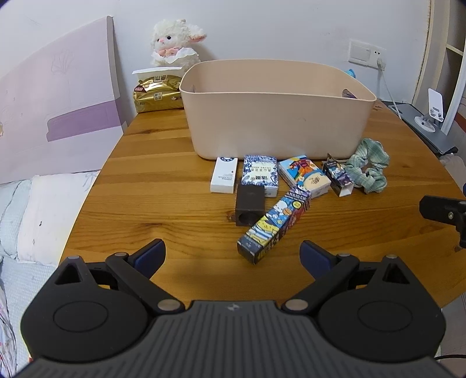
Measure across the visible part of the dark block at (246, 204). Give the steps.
Real size ≈ 3.1 cm
Opposite edges: (236, 204), (264, 206)
Size in the image = √((264 − 236)² + (206 − 204)²) = 28 px
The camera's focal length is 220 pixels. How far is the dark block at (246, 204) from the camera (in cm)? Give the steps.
Depth = focal length × real size ÷ size in the image = 220 × 3.1 ÷ 28 = 24.4 cm
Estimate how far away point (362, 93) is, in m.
0.296
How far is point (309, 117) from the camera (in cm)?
26.2
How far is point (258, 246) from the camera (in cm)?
21.1
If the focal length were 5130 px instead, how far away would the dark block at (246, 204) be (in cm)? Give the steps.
Depth = focal length × real size ÷ size in the image = 5130 × 3.1 ÷ 28 = 568.0 cm
